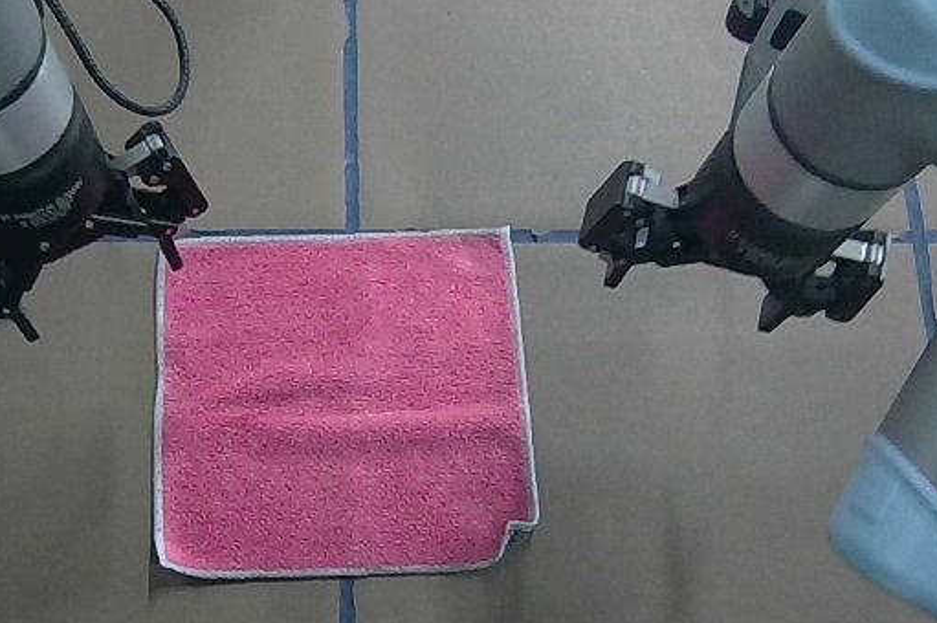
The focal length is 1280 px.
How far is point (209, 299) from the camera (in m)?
0.877
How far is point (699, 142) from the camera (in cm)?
92.9
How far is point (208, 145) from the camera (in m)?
0.927
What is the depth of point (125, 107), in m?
0.931
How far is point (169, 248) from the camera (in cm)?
73.4
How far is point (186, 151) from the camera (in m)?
0.925
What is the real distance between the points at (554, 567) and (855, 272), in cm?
27.6
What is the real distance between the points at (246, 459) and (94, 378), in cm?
11.8
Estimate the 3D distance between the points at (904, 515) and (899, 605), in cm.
37.5
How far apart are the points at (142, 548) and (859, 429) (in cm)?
47.6
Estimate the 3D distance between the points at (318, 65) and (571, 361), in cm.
29.3
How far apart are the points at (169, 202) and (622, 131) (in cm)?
37.6
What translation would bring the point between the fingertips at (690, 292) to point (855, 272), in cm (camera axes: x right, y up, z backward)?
6.0, 0.3, 9.4
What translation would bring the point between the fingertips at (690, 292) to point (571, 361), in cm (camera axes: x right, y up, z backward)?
-5.0, -3.8, -12.4
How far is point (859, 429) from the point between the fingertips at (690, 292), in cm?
19.6
